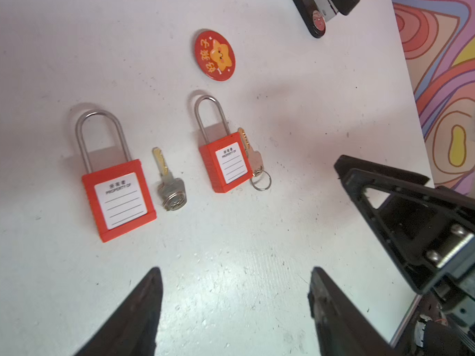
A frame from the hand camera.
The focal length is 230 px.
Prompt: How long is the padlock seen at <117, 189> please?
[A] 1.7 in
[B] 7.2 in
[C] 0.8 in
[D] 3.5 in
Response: D

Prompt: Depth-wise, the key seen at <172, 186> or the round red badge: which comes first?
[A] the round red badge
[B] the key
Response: B

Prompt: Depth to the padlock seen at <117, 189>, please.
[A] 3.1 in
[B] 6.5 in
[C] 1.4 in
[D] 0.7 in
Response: B

